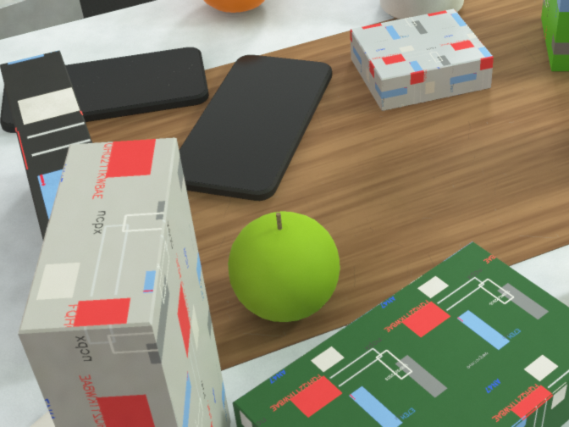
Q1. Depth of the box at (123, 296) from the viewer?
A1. It's roughly 28.7 centimetres from the lens.

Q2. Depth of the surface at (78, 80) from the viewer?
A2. It's roughly 69.5 centimetres from the lens.

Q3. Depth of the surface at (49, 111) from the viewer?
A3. It's roughly 52.1 centimetres from the lens.

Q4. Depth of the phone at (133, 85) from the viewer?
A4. It's roughly 68.5 centimetres from the lens.

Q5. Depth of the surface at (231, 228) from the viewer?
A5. It's roughly 57.1 centimetres from the lens.

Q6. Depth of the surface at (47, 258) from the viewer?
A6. It's roughly 30.2 centimetres from the lens.

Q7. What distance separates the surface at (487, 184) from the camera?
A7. I'd say 58.3 centimetres.

